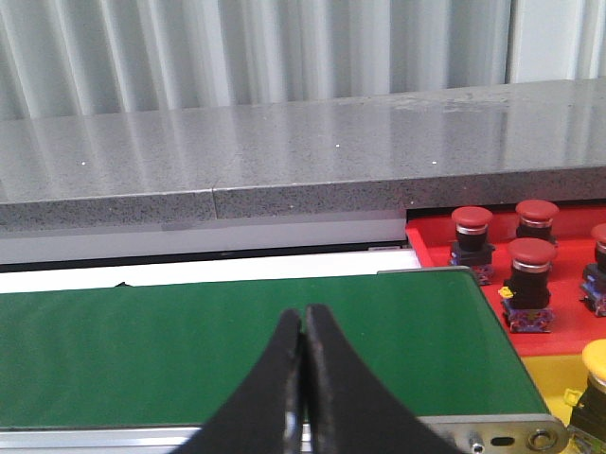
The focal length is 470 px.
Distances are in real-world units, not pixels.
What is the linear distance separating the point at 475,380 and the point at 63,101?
102.8cm

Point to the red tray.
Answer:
(444,249)

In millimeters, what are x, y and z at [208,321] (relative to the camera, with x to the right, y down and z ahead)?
(-67, 77, 344)

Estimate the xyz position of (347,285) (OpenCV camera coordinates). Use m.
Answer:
(0.038, 0.055, 0.373)

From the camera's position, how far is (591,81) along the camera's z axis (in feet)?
3.120

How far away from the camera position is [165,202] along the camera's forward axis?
0.542m

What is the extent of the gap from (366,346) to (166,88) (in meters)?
0.842

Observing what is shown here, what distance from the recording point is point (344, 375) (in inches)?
3.18

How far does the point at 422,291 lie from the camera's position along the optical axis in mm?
356

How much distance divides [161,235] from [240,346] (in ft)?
0.982

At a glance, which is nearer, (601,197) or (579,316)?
(579,316)

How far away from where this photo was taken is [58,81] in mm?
1000

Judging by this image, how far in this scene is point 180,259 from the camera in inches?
23.26

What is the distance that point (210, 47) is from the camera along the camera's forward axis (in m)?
0.958

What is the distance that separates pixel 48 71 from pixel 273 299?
88.9 centimetres

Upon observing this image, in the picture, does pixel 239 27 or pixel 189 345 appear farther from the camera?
pixel 239 27

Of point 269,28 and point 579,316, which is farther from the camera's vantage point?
point 269,28

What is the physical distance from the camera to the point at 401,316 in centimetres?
33.0
